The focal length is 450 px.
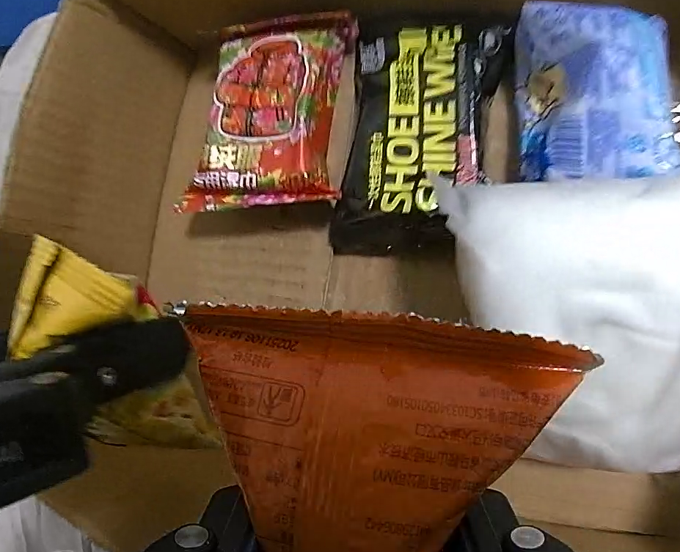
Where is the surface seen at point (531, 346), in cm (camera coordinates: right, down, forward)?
(3.0, 1.0, 6.5)

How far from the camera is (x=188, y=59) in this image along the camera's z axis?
10.09 inches

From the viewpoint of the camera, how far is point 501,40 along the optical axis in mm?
172

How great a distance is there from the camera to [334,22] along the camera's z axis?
0.635ft

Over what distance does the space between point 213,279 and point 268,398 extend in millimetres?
169

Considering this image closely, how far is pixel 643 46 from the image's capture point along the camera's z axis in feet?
0.396

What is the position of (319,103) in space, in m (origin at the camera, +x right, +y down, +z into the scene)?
(-0.010, -0.081, 0.200)

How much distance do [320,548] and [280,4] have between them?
237mm

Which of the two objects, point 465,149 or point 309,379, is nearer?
point 309,379

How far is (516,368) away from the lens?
67mm

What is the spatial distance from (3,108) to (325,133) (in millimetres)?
368

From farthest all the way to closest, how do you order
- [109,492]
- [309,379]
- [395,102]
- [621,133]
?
[395,102], [109,492], [621,133], [309,379]

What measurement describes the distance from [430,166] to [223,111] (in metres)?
0.098

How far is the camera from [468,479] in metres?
0.067

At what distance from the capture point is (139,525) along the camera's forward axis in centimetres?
12.9

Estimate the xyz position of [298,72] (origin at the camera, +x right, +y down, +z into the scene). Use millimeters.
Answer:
(-20, -95, 195)

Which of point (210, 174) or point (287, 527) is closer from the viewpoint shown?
point (287, 527)

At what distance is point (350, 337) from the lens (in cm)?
7.0

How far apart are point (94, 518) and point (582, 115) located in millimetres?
225

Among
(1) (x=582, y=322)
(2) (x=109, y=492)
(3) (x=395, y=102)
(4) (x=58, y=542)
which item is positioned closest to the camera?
(1) (x=582, y=322)

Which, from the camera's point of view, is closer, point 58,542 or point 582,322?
point 582,322

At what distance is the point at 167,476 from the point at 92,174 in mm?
157

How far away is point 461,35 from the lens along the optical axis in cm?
17.8
